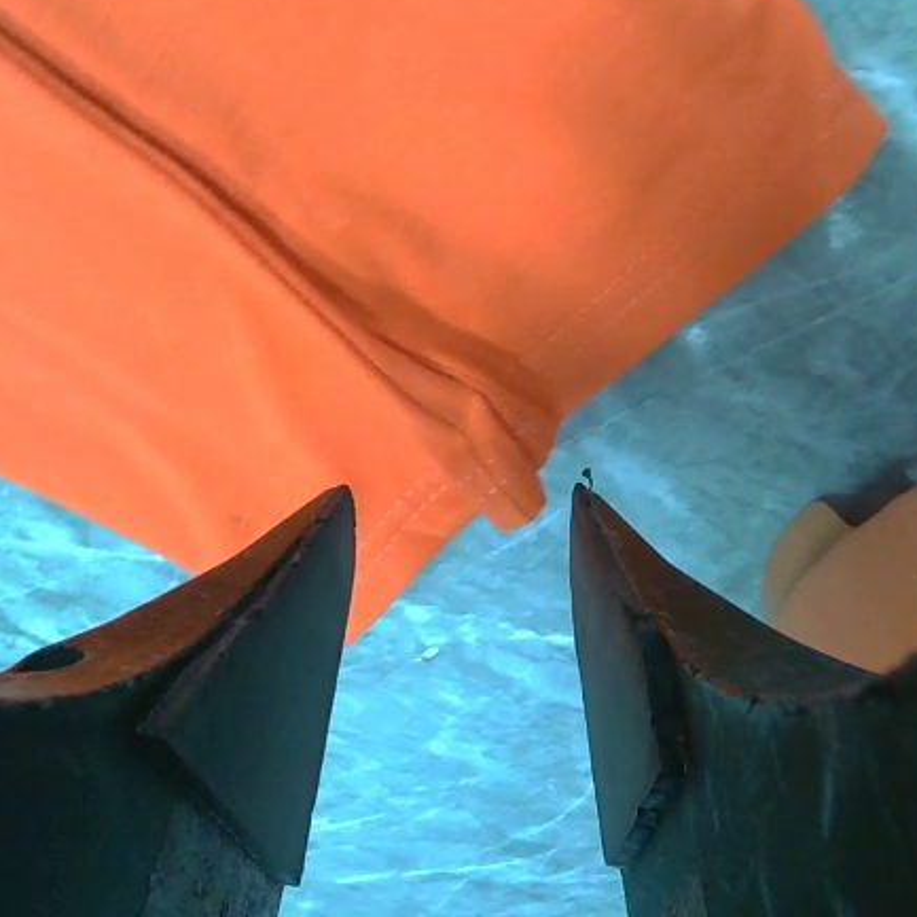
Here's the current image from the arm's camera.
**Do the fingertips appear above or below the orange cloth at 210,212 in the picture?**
Below

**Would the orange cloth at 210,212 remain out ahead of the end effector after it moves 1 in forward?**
Yes

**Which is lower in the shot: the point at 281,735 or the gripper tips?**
The point at 281,735

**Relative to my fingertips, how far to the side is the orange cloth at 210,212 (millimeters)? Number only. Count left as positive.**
57

